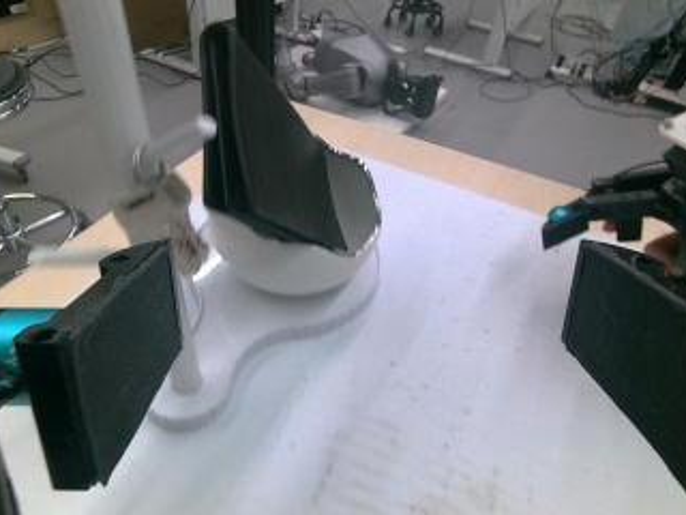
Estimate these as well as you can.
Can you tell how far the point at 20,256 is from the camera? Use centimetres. 117.0 cm.
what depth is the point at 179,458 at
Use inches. 11.2 in.
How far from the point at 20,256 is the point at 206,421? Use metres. 1.150 m.
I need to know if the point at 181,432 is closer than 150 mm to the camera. No.
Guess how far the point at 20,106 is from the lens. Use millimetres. 896 mm.
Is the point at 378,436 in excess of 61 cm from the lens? No.
